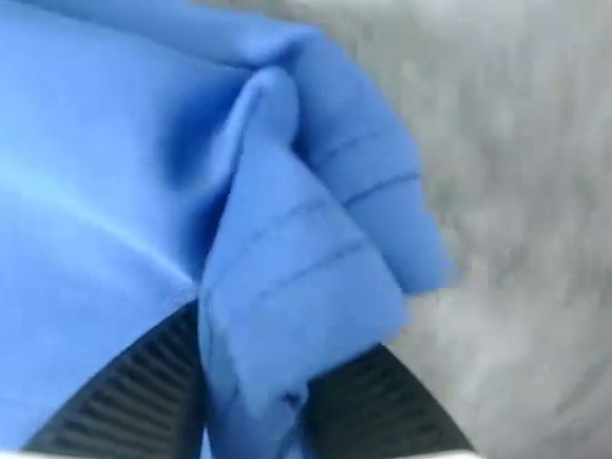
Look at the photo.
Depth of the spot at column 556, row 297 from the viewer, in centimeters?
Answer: approx. 12.3cm
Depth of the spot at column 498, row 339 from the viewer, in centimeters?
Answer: approx. 13.0cm
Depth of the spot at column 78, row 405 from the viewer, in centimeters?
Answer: approx. 8.9cm
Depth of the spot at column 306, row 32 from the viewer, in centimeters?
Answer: approx. 9.2cm
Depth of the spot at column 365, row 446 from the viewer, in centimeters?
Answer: approx. 8.5cm
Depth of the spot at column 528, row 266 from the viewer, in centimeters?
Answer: approx. 11.9cm
